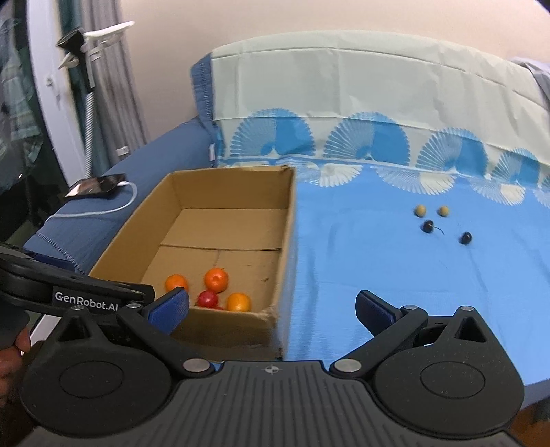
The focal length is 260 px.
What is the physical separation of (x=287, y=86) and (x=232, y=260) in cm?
55.1

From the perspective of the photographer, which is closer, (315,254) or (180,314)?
(180,314)

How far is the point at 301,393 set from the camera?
0.048 meters

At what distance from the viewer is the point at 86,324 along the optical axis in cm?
6.7

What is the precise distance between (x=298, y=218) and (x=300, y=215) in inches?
0.47

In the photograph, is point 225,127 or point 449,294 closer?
point 449,294

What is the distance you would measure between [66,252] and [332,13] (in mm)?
994

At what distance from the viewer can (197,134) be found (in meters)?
0.747

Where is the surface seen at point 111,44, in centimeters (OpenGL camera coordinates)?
(-54.8, 63.0, -57.0)

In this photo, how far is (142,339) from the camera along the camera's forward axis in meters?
0.066

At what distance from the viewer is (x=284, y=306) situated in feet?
1.023

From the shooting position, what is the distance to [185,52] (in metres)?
0.825

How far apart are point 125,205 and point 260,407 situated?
465 millimetres

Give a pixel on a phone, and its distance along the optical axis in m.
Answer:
[98, 186], 0.444 m

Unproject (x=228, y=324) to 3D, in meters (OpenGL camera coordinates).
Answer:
(-0.048, -0.103, -0.267)

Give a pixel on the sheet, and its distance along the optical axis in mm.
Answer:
(378, 268), 440 mm

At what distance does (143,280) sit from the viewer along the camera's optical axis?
17.02 inches

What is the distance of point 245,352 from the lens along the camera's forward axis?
0.303 metres

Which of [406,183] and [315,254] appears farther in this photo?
[406,183]

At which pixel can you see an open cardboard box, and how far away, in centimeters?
(288,220), 36.6 centimeters
